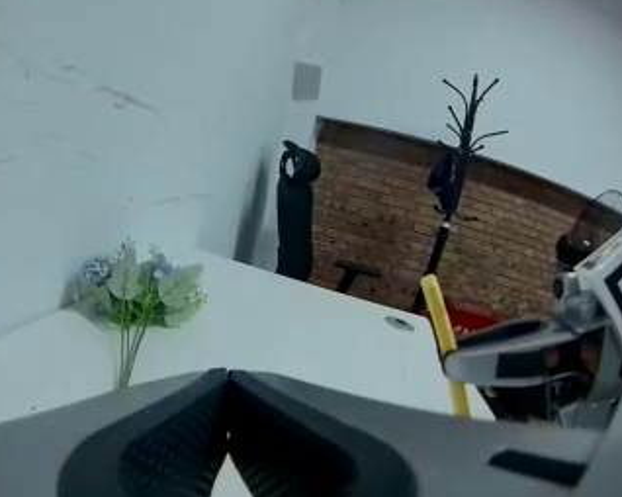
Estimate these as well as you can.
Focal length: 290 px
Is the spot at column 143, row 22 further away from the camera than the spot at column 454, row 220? No.
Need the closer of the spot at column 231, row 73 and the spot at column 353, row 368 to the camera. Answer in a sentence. Comparing the spot at column 231, row 73 and the spot at column 353, row 368, the smaller distance from the camera belongs to the spot at column 353, row 368.
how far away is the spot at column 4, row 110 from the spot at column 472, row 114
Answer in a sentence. Taking depth into account, the spot at column 472, row 114 and the spot at column 4, row 110 are 1.802 m apart.
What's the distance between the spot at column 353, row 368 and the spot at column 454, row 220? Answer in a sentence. The straight-line distance between the spot at column 353, row 368 and the spot at column 454, row 220 is 1.839 m.
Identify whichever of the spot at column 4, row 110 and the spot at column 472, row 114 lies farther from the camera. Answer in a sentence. Of the spot at column 4, row 110 and the spot at column 472, row 114, the one farther from the camera is the spot at column 472, row 114.
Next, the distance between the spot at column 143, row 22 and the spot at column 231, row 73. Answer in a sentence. The straight-line distance between the spot at column 143, row 22 and the spot at column 231, row 73 is 0.398 m.
